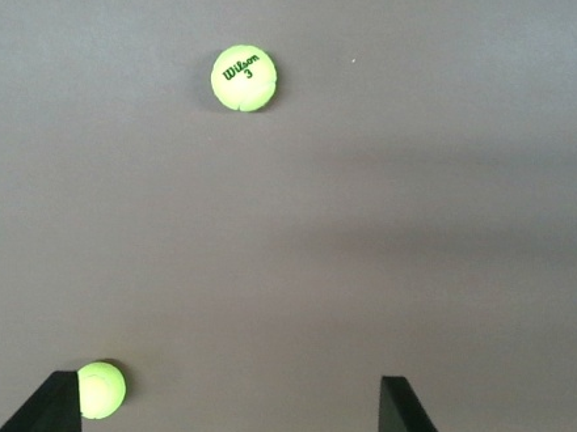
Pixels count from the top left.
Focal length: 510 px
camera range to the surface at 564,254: 631 mm
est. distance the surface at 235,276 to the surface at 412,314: 226 mm
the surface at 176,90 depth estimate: 570 mm
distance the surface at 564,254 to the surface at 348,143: 299 mm
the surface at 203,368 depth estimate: 654 mm
